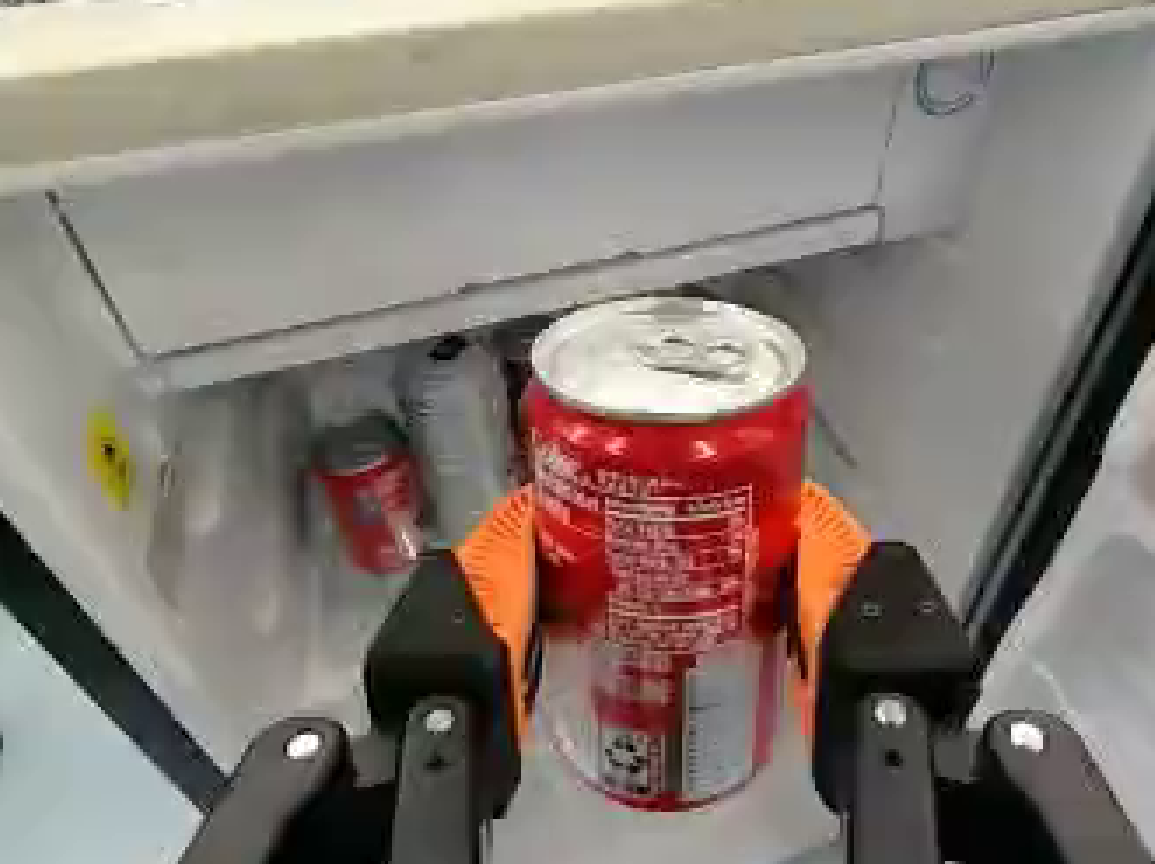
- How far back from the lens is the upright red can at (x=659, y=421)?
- 14.4 cm
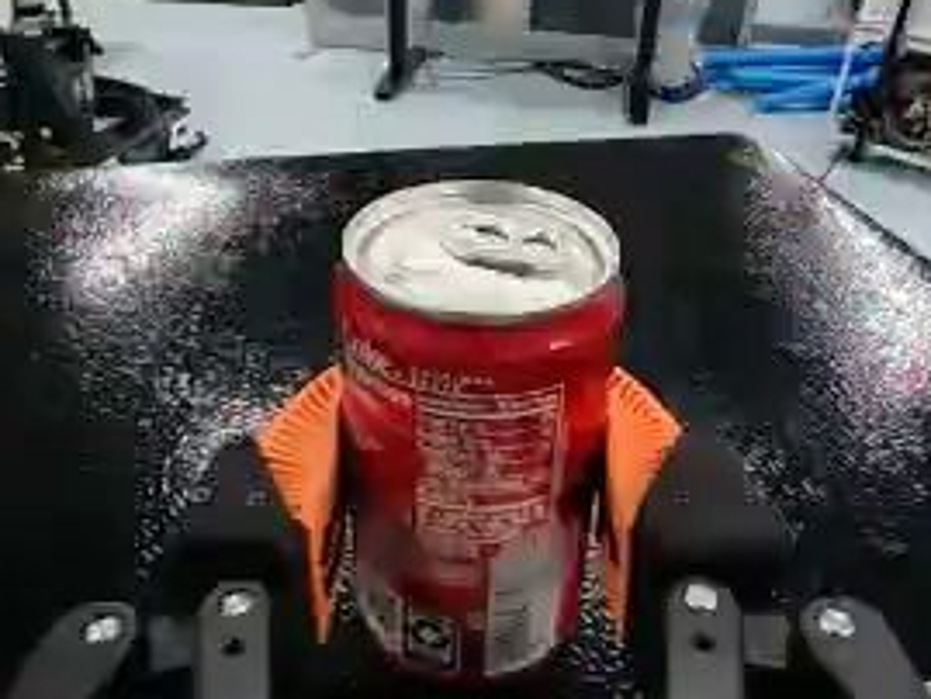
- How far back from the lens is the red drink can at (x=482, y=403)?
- 14.5 cm
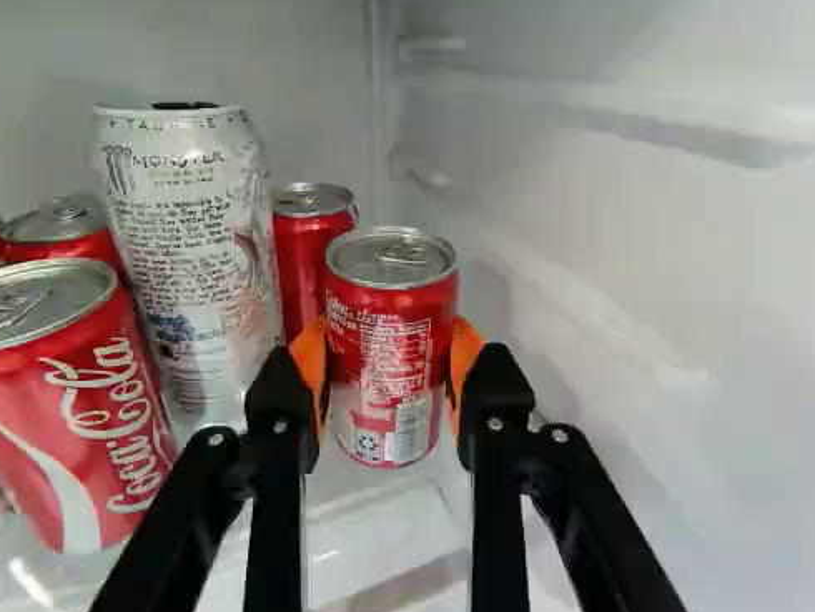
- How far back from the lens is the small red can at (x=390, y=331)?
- 14.8 cm
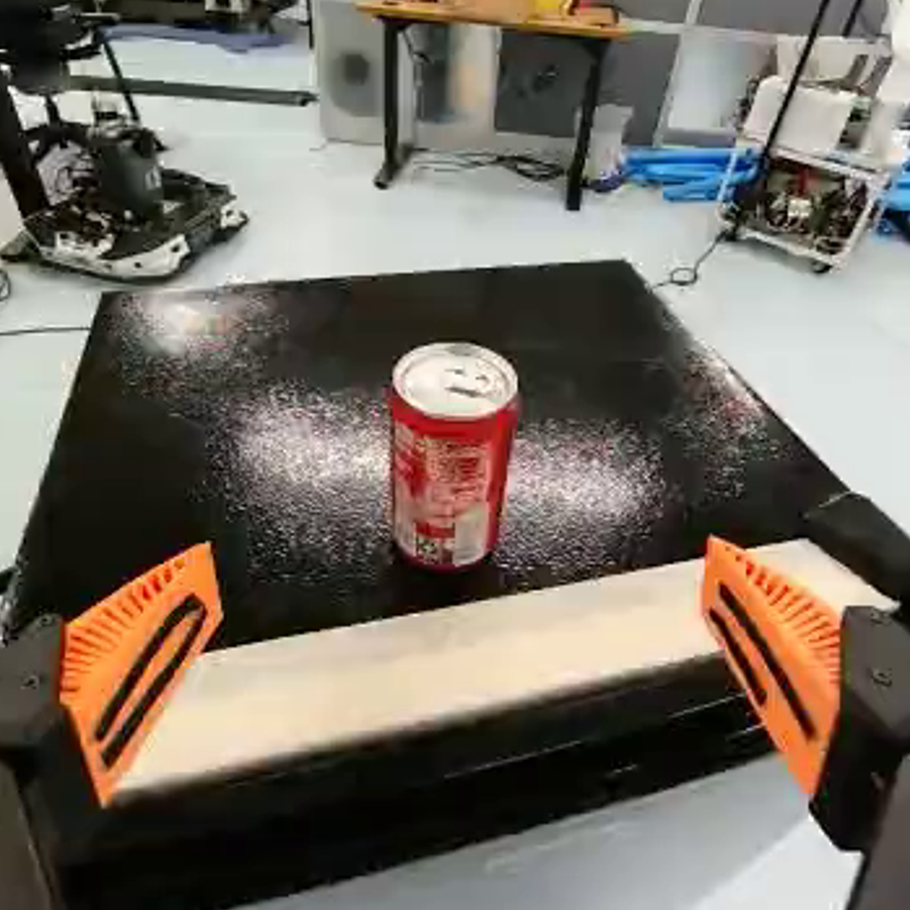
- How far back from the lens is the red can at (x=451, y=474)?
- 26.9 cm
